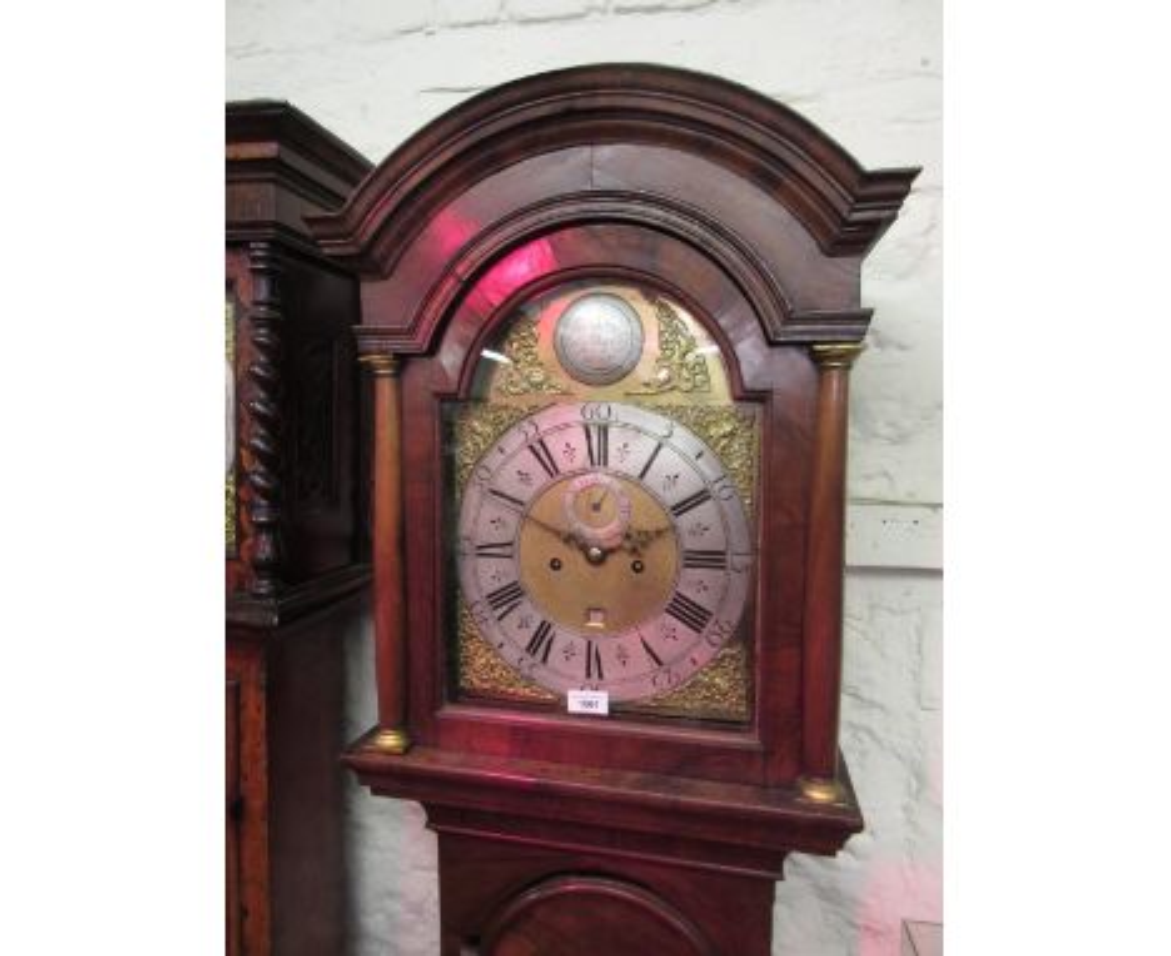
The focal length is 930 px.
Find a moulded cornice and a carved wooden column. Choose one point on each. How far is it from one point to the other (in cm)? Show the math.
Moulded cornice: pixel (604, 121), depth ≈ 89.5 cm
Carved wooden column: pixel (826, 579), depth ≈ 88.5 cm
Offset across the image ≈ 49.0 cm
Depth offset = 89.5 - 88.5 = 1.0 cm
Distance = sqrt(offset across the image^2 + depth offset^2) = sqrt(49.0^2 + 1.0^2) = 49.0 cm
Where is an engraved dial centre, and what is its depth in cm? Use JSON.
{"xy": [599, 559], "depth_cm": 94.6}
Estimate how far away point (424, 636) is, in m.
0.987
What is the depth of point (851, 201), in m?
0.843
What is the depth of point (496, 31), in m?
1.317
